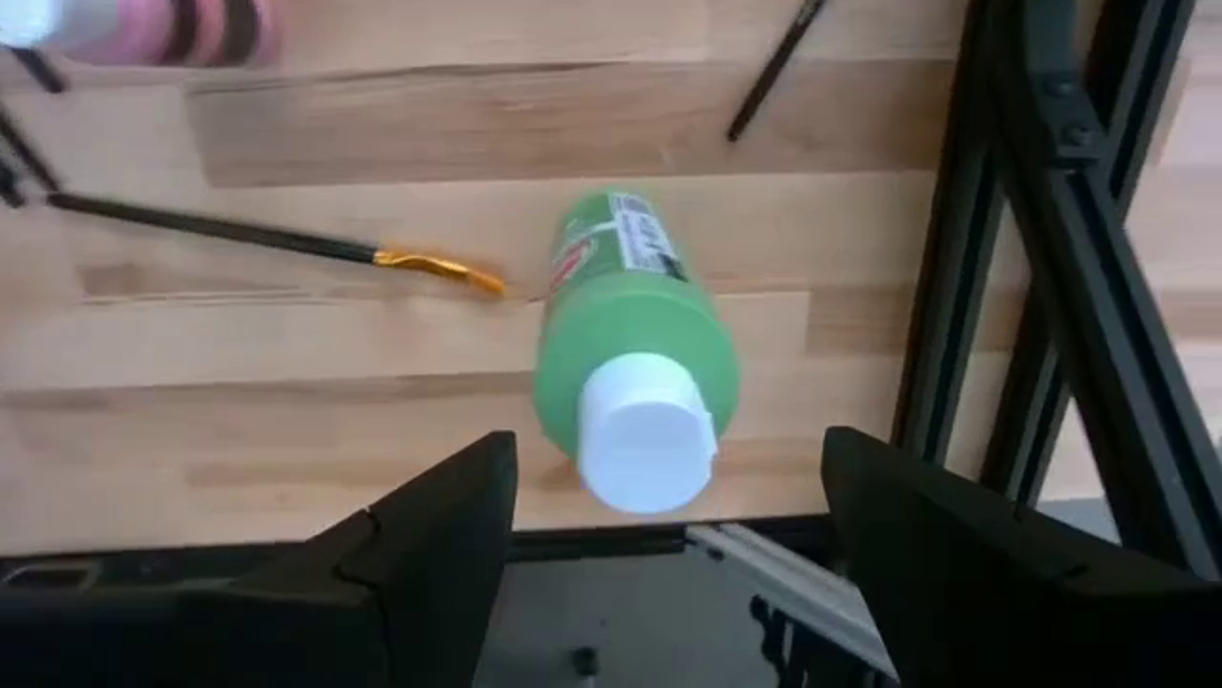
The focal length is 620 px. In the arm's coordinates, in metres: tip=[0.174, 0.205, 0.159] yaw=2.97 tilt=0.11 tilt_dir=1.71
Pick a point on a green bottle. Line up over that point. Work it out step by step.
Green bottle: pixel (621, 327)
Spot straight below the gripper: (676, 417)
Error right in the picture ≈ -0.009 m
Error up in the picture ≈ 0.008 m
Picture right, in the arm's axes = (cos(yaw), sin(yaw)) = (cos(2.97), sin(2.97)) = (-0.985, 0.171)
Picture up, in the arm's axes = (-sin(yaw), cos(yaw)) = (-0.171, -0.985)
Move = error right * picture right + error up * picture up = -0.009 * (-0.985, 0.171) + 0.008 * (-0.171, -0.985) = (0.007, -0.009) m
Goal = tip + move = (0.174, 0.205) + (0.007, -0.009) = (0.181, 0.196) m
Distance to move = sqrt(0.007^2 + (-0.009)^2) = 0.011 m
Lined up already (within 0.02 m)? 0.011 < 0.02, so yes
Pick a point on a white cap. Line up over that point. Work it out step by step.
White cap: pixel (646, 438)
Spot straight below the gripper: (676, 417)
Error right in the picture ≈ -0.005 m
Error up in the picture ≈ -0.005 m
Picture right, in the arm's axes = (cos(yaw), sin(yaw)) = (cos(2.97), sin(2.97)) = (-0.985, 0.171)
Picture up, in the arm's axes = (-sin(yaw), cos(yaw)) = (-0.171, -0.985)
Move = error right * picture right + error up * picture up = -0.005 * (-0.985, 0.171) + (-0.005) * (-0.171, -0.985) = (0.006, 0.004) m
Goal = tip + move = (0.174, 0.205) + (0.006, 0.004) = (0.180, 0.209) m
Distance to move = sqrt(0.006^2 + 0.004^2) = 0.007 m
Lined up already (within 0.02 m)? 0.007 < 0.02, so yes
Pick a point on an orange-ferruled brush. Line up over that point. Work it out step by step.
Orange-ferruled brush: pixel (430, 262)
Spot straight below the gripper: (676, 417)
Error right in the picture ≈ -0.087 m
Error up in the picture ≈ -0.021 m (as if seen from straight overhead; perspective puts the point's pixel above the landing spot)
Picture right, in the arm's axes = (cos(yaw), sin(yaw)) = (cos(2.97), sin(2.97)) = (-0.985, 0.171)
Picture up, in the arm's axes = (-sin(yaw), cos(yaw)) = (-0.171, -0.985)
Move = error right * picture right + error up * picture up = -0.087 * (-0.985, 0.171) + (-0.021) * (-0.171, -0.985) = (0.089, 0.006) m
Goal = tip + move = (0.174, 0.205) + (0.089, 0.006) = (0.263, 0.211) m
Distance to move = sqrt(0.089^2 + 0.006^2) = 0.089 m
Lined up already (within 0.02 m)? 0.089 >= 0.02, so no
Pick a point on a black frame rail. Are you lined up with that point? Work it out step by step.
Black frame rail: pixel (955, 264)
Spot straight below the gripper: (676, 417)
Error right in the picture ≈ 0.131 m
Error up in the picture ≈ -0.018 m (as if seen from straight overhead; perspective puts the point's pixel above the landing spot)
Picture right, in the arm's axes = (cos(yaw), sin(yaw)) = (cos(2.97), sin(2.97)) = (-0.985, 0.171)
Picture up, in the arm's axes = (-sin(yaw), cos(yaw)) = (-0.171, -0.985)
Move = error right * picture right + error up * picture up = 0.131 * (-0.985, 0.171) + (-0.018) * (-0.171, -0.985) = (-0.126, 0.040) m
Goal = tip + move = (0.174, 0.205) + (-0.126, 0.040) = (0.048, 0.245) m
Distance to move = sqrt((-0.126)^2 + 0.040^2) = 0.132 m
Lined up (within 0.02 m)? 0.132 >= 0.02, so no
